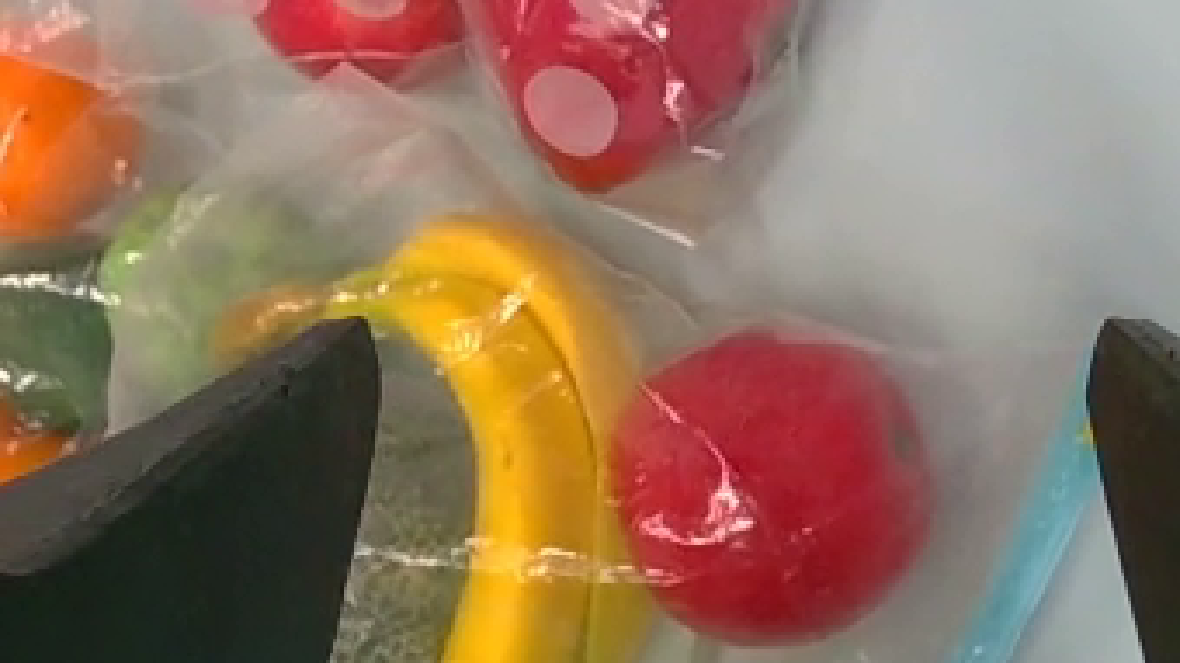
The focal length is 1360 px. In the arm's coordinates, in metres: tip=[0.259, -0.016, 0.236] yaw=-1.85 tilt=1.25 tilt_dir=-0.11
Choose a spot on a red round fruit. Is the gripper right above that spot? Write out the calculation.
Red round fruit: pixel (772, 470)
Going straight down, the gripper lands at: (1113, 554)
Gap right in the picture ~ -0.061 m
Gap up in the picture ~ 0.016 m
Picture right, in the arm's axes = (cos(yaw), sin(yaw)) = (cos(-1.85), sin(-1.85)) = (-0.276, -0.961)
Picture up, in the arm's axes = (-sin(yaw), cos(yaw)) = (0.961, -0.276)
Move = gap right * picture right + gap up * picture up = -0.061 * (-0.276, -0.961) + 0.016 * (0.961, -0.276) = (0.032, 0.054) m
Goal = tip + move = (0.259, -0.016) + (0.032, 0.054) = (0.291, 0.038) m
Length of the move = sqrt(0.032**2 + 0.054**2) = 0.063 m
Lined up (within 0.02 m)? 0.063 >= 0.02, so no
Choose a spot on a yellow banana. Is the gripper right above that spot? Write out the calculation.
Yellow banana: pixel (511, 255)
Going straight down, the gripper lands at: (1113, 554)
Gap right in the picture ~ -0.137 m
Gap up in the picture ~ 0.078 m
Picture right, in the arm's axes = (cos(yaw), sin(yaw)) = (cos(-1.85), sin(-1.85)) = (-0.276, -0.961)
Picture up, in the arm's axes = (-sin(yaw), cos(yaw)) = (0.961, -0.276)
Move = gap right * picture right + gap up * picture up = -0.137 * (-0.276, -0.961) + 0.078 * (0.961, -0.276) = (0.113, 0.110) m
Goal = tip + move = (0.259, -0.016) + (0.113, 0.110) = (0.372, 0.094) m
Length of the move = sqrt(0.113**2 + 0.110**2) = 0.158 m
Lined up (within 0.02 m)? 0.158 >= 0.02, so no
